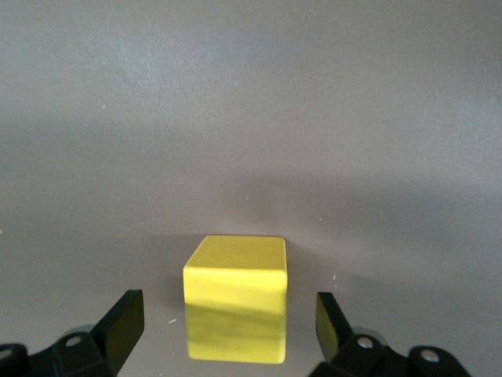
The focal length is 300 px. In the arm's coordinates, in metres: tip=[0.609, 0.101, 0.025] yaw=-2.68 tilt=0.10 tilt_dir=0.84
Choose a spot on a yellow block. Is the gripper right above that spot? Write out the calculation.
Yellow block: pixel (234, 274)
Going straight down, the gripper lands at: (232, 300)
Offset right in the image ≈ 0.004 m
Offset up in the image ≈ 0.024 m
Image right, in the arm's axes = (cos(yaw), sin(yaw)) = (cos(-2.68), sin(-2.68)) = (-0.895, -0.445)
Image up, in the arm's axes = (-sin(yaw), cos(yaw)) = (0.445, -0.895)
Move = offset right × image right + offset up × image up = 0.004 × (-0.895, -0.445) + 0.024 × (0.445, -0.895) = (0.007, -0.023) m
Target = tip + move = (0.609, 0.101) + (0.007, -0.023) = (0.616, 0.078) m
Length of the move = √(0.007² + (-0.023)²) = 0.024 m
Lined up (within 0.02 m)? 0.024 ≥ 0.02, so no
